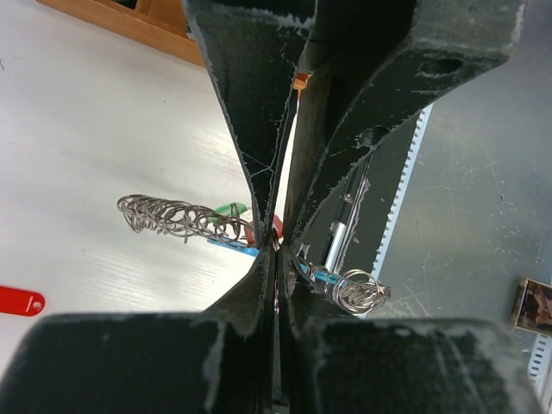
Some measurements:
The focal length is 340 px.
the surface at [517, 239] → the surface at [360, 184] length (cm): 30
the surface at [360, 184] depth value (cm): 42
nearest pick (the surface at [517, 239], the surface at [140, 159]): surface at [140, 159]
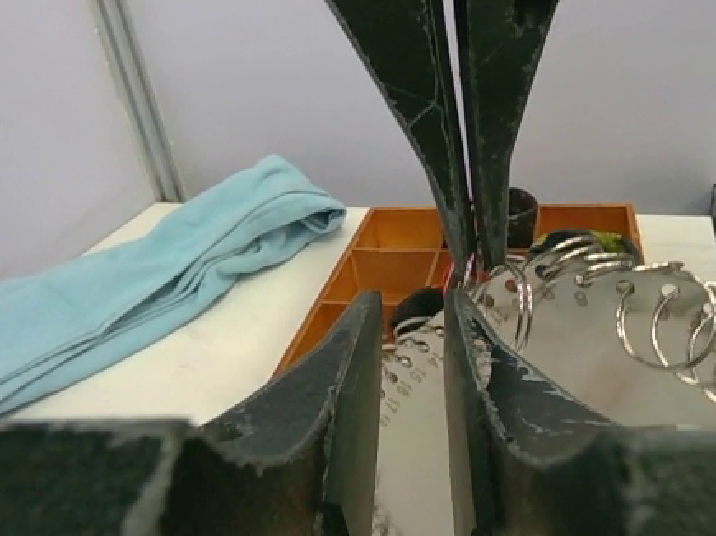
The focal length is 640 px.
the surface at [102, 443] → the surface at [641, 178] length (cm): 76
the surface at [348, 237] depth value (cm): 72
nearest pick (the surface at [641, 178], the surface at [328, 308]): surface at [328, 308]
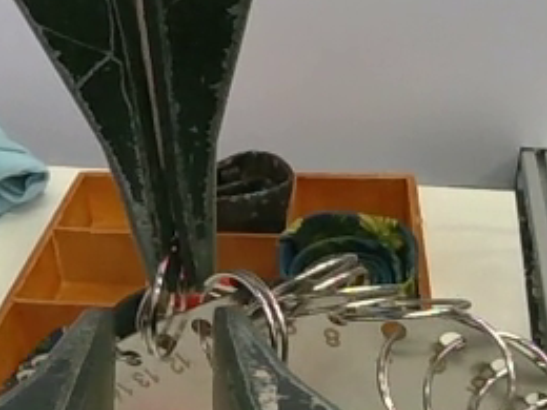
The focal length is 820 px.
the surface at [173, 282] → the surface at [484, 280] length (cm): 47
the surface at [484, 280] depth value (cm): 59
nearest pick (the surface at [190, 232], the surface at [354, 253]): surface at [190, 232]
